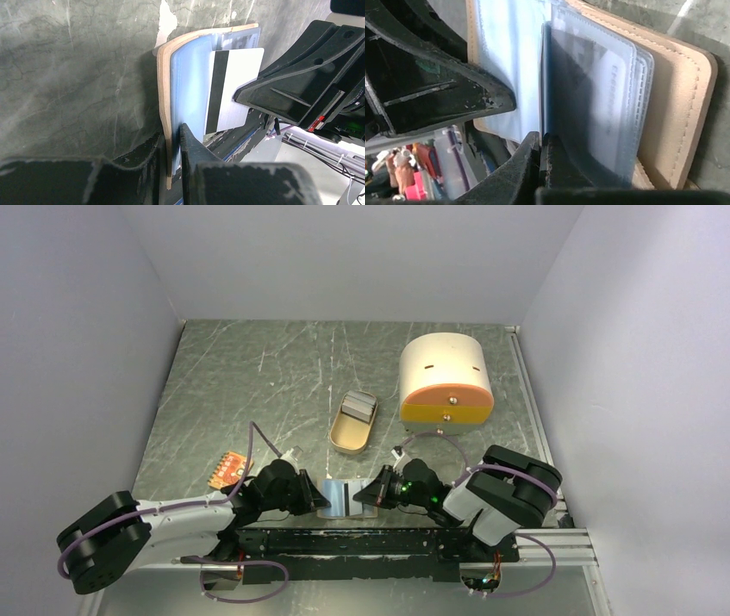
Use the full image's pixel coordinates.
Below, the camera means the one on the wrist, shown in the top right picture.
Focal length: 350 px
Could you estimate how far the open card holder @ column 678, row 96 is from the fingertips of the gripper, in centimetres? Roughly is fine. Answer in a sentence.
The distance separating the open card holder @ column 678, row 96 from the fingertips is 7 cm.
